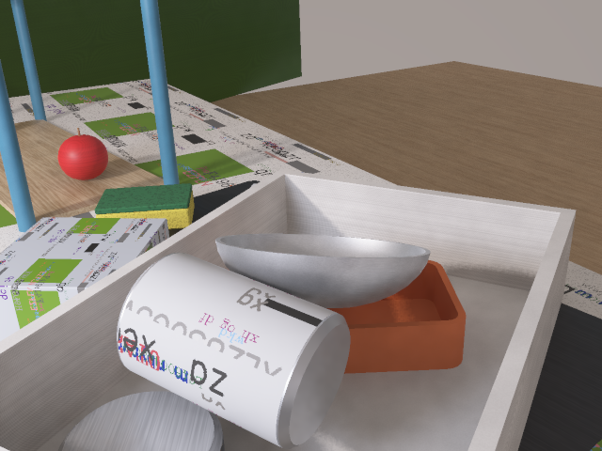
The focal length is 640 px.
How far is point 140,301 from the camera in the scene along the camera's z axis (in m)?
0.338

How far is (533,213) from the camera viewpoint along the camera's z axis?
49.6 cm

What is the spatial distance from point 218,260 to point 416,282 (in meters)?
0.159

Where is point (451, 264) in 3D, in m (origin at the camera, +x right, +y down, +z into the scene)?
(0.128, 0.033, 0.546)

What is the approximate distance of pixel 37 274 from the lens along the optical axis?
460 mm

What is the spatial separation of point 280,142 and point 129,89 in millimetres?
546

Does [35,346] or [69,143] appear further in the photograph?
[69,143]

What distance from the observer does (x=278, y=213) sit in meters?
0.594

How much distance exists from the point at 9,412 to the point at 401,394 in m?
0.232

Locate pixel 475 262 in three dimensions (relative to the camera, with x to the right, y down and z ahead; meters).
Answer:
(0.146, 0.031, 0.535)

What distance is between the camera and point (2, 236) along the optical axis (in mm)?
670

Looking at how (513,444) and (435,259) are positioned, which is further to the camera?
(435,259)

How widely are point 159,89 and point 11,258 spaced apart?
0.307 meters

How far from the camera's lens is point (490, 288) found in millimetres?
528

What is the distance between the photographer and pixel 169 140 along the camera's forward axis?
2.474 ft

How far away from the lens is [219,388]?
31.6 cm

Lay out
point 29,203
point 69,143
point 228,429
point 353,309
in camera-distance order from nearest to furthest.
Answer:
point 228,429
point 353,309
point 29,203
point 69,143
